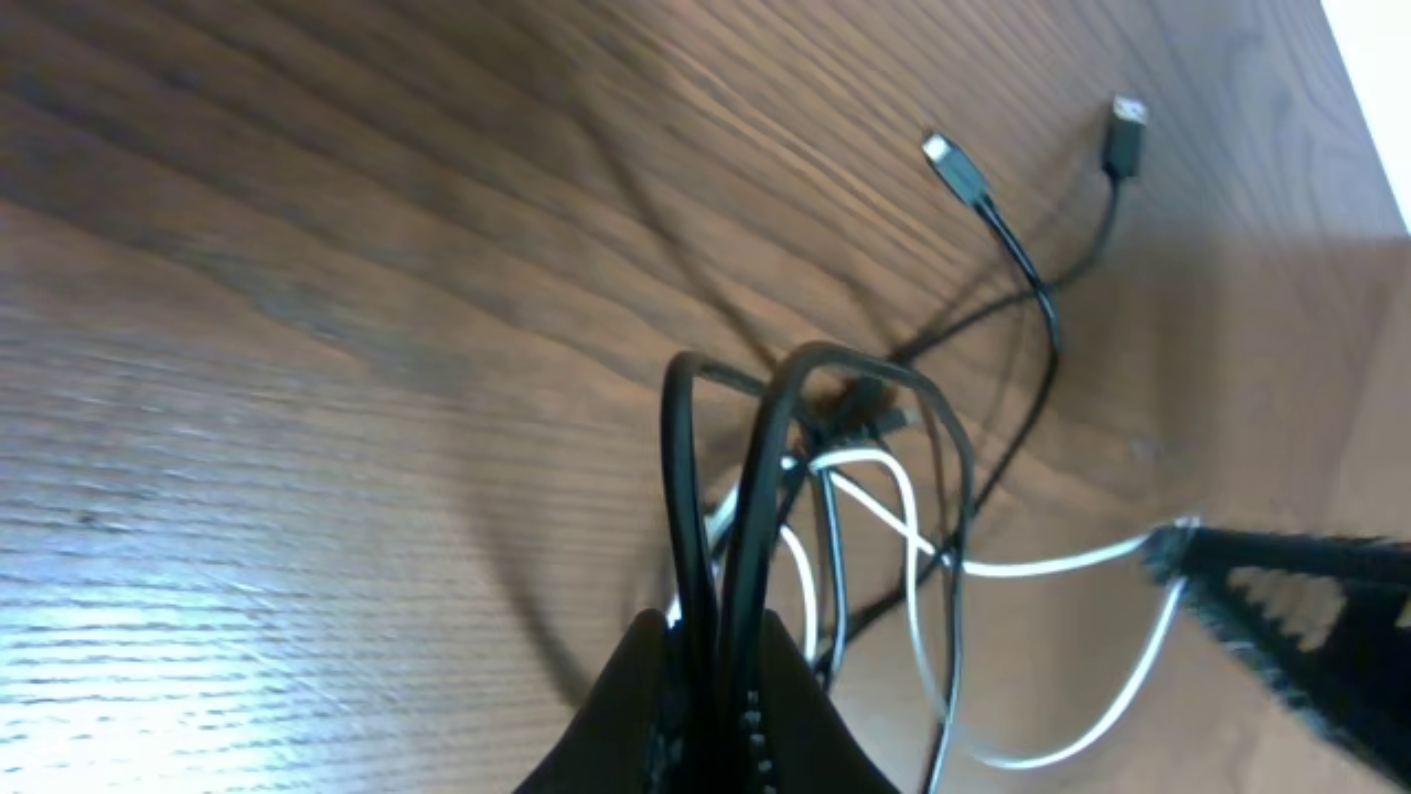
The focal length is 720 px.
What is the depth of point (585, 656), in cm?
19.7
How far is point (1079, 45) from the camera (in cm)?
28.8
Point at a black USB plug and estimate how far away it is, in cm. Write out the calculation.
Position in the image: (1129, 109)
Opposite edges: (1117, 180), (1132, 97)
Size in the image = √((1132 − 1117)² + (180 − 97)²) = 84 px
Actual size ≈ 3.7 cm
Distance from the camera = focal length × actual size / size in the image = 720 × 3.7 / 84 = 31.7 cm
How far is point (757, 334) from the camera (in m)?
0.21
